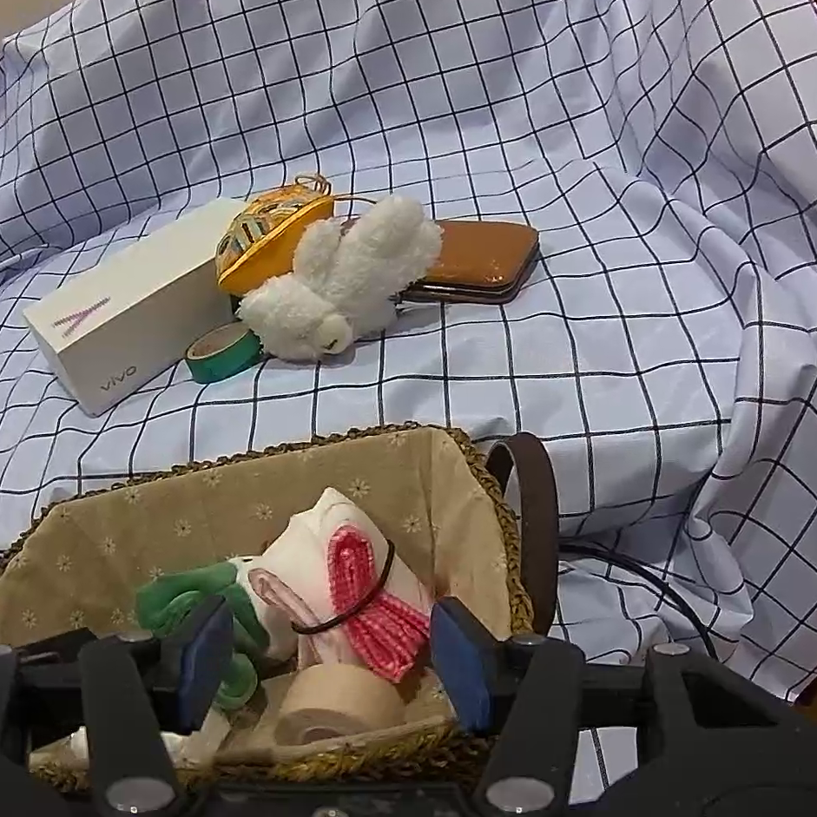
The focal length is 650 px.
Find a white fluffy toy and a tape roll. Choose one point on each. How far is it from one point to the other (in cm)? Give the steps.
White fluffy toy: at (339, 293), depth ≈ 33.0 cm
Tape roll: at (223, 351), depth ≈ 36.2 cm
Offset in the image plane ≈ 7.0 cm
Depth offset = 36.2 - 33.0 = 3.2 cm
Distance = √(offset in the image plane² + depth offset²) = √(7.0² + 3.2²) = 7.7 cm
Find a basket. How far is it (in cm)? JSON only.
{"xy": [431, 492], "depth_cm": 30.4}
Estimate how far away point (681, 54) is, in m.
0.325
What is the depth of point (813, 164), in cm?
23.9
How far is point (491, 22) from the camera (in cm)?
45.9
